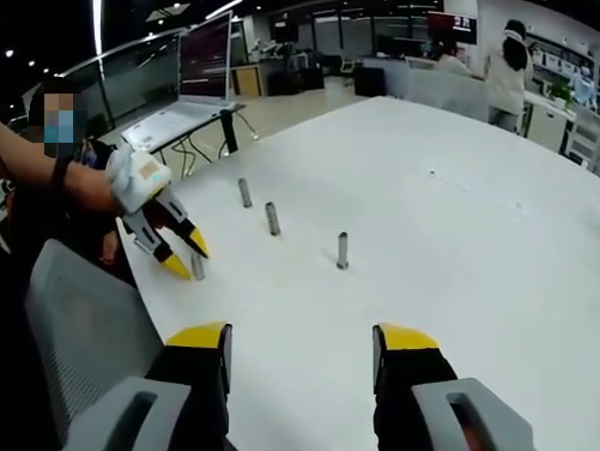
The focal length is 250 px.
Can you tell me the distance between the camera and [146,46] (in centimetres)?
388.8

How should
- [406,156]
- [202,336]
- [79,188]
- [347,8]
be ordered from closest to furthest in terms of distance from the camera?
1. [202,336]
2. [79,188]
3. [406,156]
4. [347,8]

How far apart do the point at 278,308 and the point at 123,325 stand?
0.215 metres

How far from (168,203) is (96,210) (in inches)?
4.57

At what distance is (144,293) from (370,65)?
16.108ft

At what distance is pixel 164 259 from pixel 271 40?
5.897 meters

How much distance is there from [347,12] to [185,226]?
19.302 feet

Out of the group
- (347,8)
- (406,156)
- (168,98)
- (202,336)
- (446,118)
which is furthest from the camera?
(168,98)

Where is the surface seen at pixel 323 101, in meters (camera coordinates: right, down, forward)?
(0.413, -2.095, 3.919)

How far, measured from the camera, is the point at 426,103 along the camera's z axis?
1.033 meters

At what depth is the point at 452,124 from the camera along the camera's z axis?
75.3 cm

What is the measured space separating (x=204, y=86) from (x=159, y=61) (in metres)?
5.780

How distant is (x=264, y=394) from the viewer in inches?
8.64

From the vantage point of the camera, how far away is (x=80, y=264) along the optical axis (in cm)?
25.5

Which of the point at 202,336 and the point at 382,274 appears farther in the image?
the point at 382,274

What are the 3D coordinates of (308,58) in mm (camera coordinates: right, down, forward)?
(192, -3518, 4512)

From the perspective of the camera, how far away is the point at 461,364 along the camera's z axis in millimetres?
208

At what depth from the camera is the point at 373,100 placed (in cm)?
102.6

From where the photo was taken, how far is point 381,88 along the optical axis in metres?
3.899

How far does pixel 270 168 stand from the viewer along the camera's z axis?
1.927 ft

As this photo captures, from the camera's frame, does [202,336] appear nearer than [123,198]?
Yes

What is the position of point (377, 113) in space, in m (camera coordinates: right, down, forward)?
(0.296, -0.421, 0.860)

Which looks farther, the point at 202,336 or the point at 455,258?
the point at 455,258
